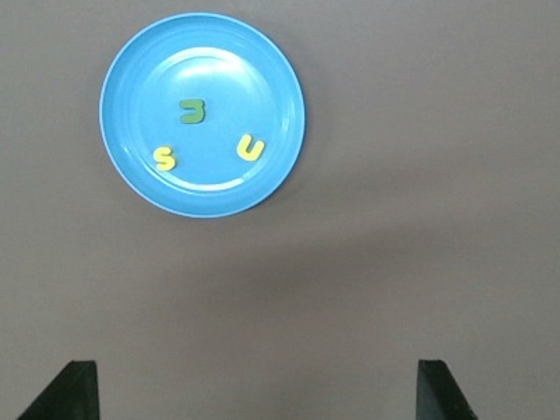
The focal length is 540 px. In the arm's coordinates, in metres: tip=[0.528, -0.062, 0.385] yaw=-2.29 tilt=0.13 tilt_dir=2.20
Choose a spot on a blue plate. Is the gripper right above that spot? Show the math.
Blue plate: at (219, 57)
Where the gripper would land: (293, 152)
Error right in the picture: about -0.070 m
Error up in the picture: about 0.091 m
Picture right, in the arm's axes = (cos(yaw), sin(yaw)) = (cos(-2.29), sin(-2.29)) = (-0.659, -0.752)
Picture up, in the arm's axes = (-sin(yaw), cos(yaw)) = (0.752, -0.659)
Move = error right * picture right + error up * picture up = -0.070 * (-0.659, -0.752) + 0.091 * (0.752, -0.659) = (0.115, -0.007) m
Target = tip + move = (0.528, -0.062) + (0.115, -0.007) = (0.643, -0.069) m
Length of the move = sqrt(0.115^2 + (-0.007)^2) = 0.115 m
Lined up (within 0.02 m)? 0.115 >= 0.02, so no
